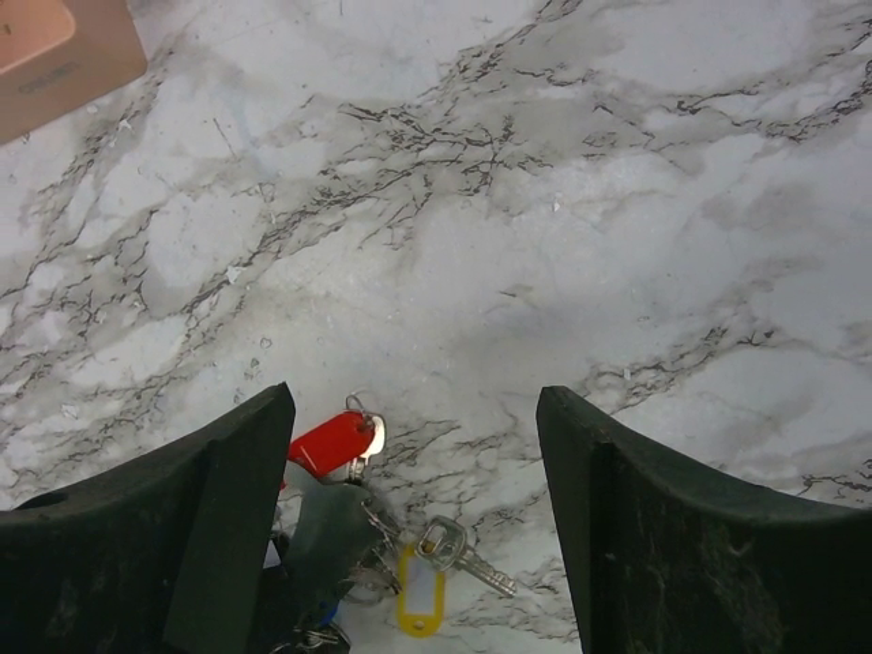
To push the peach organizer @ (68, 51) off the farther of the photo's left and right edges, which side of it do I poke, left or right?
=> left
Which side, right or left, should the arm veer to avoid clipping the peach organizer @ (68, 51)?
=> right
